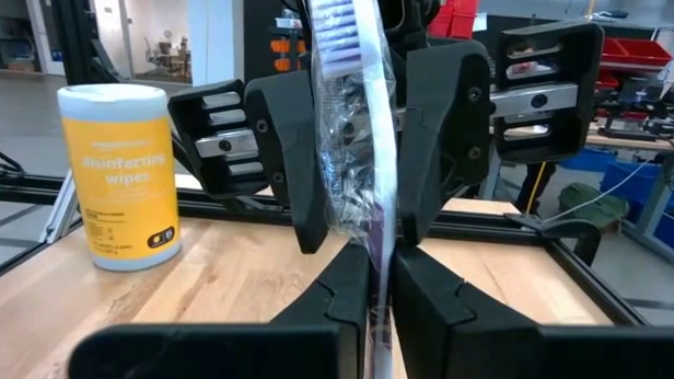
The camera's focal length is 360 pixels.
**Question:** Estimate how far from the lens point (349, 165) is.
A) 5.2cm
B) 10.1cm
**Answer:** B

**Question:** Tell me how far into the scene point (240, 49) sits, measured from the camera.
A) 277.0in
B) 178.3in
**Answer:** B

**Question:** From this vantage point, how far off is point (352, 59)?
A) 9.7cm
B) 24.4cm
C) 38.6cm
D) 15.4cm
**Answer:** A

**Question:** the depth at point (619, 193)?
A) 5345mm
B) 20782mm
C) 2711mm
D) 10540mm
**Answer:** C

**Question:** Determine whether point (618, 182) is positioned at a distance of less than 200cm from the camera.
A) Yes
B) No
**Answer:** B

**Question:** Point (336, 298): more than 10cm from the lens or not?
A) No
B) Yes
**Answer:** A

